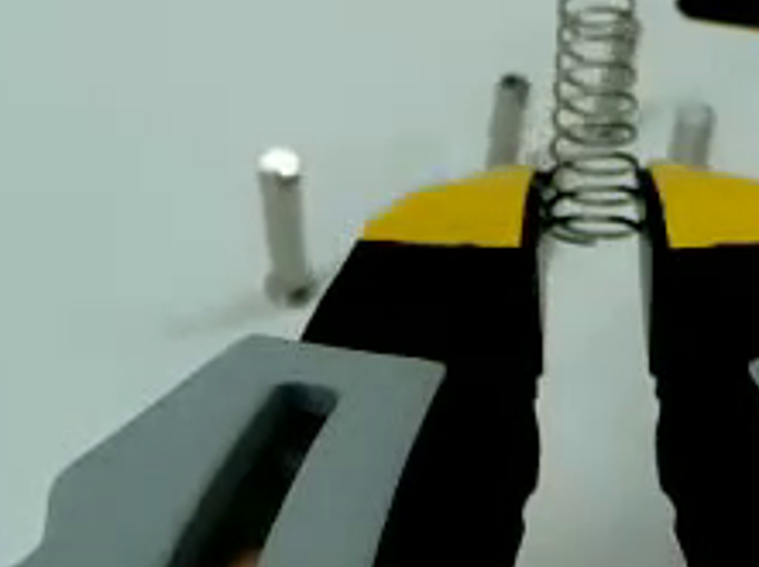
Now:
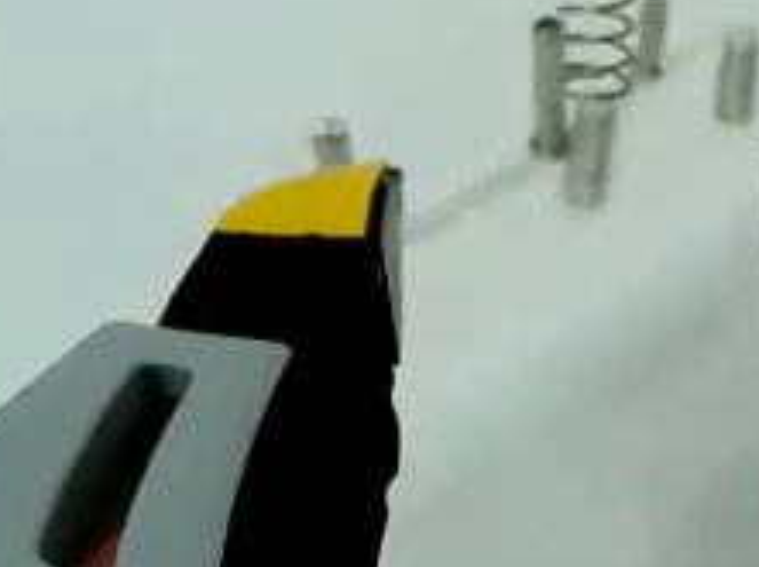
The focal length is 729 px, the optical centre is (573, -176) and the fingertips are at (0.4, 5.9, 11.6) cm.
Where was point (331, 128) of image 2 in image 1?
[282, 165]
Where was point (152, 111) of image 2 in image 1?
[93, 109]
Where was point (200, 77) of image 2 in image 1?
[146, 81]
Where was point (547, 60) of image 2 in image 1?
[507, 116]
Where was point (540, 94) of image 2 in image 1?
[495, 148]
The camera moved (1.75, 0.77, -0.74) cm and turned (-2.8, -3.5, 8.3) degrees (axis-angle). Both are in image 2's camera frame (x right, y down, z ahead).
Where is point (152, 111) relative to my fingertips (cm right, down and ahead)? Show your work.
Same point in image 1: (93, 109)
Lens distortion: too large to triangulate
Estimated depth ≈ 25.8 cm
Right of the camera ≈ -18.0 cm
Down from the camera ≈ 12.3 cm
From the fingertips = (right, down, depth) − fingertips = (-18.0, 12.3, 25.8) − (0.4, 5.9, 11.6) = (-18.4, 6.4, 14.2) cm
Is that point where the fingertips would close? no
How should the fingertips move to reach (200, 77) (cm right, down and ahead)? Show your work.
Same point in image 1: (146, 81)
Lens distortion: too large to triangulate
Estimated depth ≈ 28.5 cm
Right of the camera ≈ -16.8 cm
Down from the camera ≈ 11.4 cm
From the fingertips = (right, down, depth) − fingertips = (-16.8, 11.4, 28.5) − (0.4, 5.9, 11.6) = (-17.2, 5.5, 16.9) cm
Is that point where the fingertips would close? no
